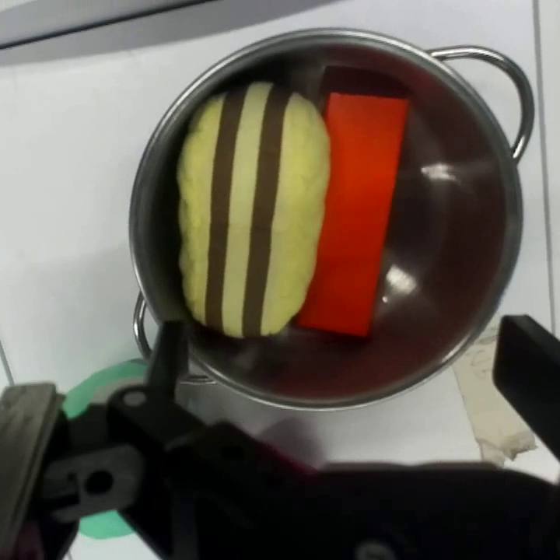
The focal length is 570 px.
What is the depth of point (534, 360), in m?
0.14
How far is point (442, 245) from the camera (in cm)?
22.6
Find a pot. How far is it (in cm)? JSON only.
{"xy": [448, 217], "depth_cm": 21.8}
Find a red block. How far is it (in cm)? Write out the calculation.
Location: (356, 217)
Edge pixels: (332, 333), (369, 95)
Apparent size = √((369 − 332)² + (333 − 95)²) = 241 px
True size ≈ 9.0 cm
Depth = focal length × true size / apparent size = 570 × 9.0 / 241 = 21.3 cm
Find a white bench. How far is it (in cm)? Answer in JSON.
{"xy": [40, 217], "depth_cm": 24.6}
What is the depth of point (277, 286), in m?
0.20
